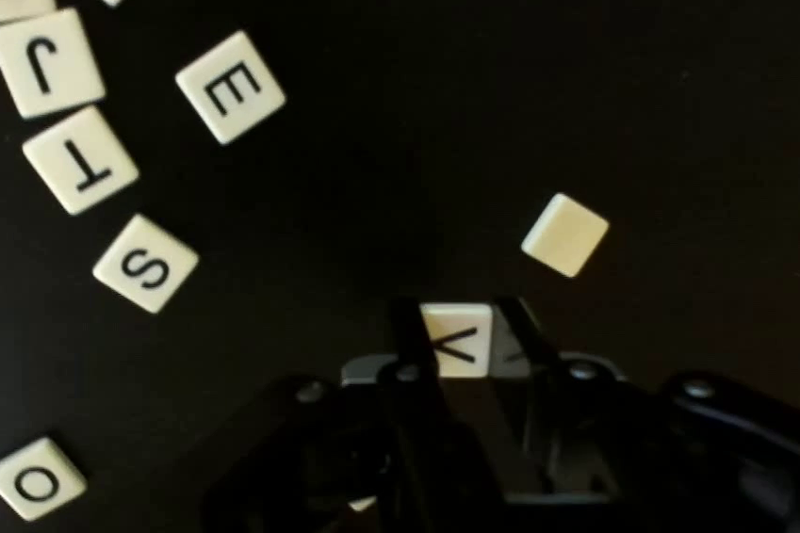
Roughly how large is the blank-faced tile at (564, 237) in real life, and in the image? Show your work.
Real size ≈ 2.0 cm
Edges: (546, 265), (585, 206)
Size in pixels = √((585 - 546)² + (265 - 206)²) = 71 px
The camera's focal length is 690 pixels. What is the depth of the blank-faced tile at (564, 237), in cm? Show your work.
Distance from the camera = focal length × real size / size in pixels = 690 × 2.0 / 71 = 19.4 cm
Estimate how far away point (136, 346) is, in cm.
18.1
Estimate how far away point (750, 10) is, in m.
0.183
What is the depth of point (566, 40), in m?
0.176
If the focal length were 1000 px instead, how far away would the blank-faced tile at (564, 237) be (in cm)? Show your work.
Distance from the camera = focal length × real size / size in pixels = 1000 × 2.0 / 71 = 28.2 cm
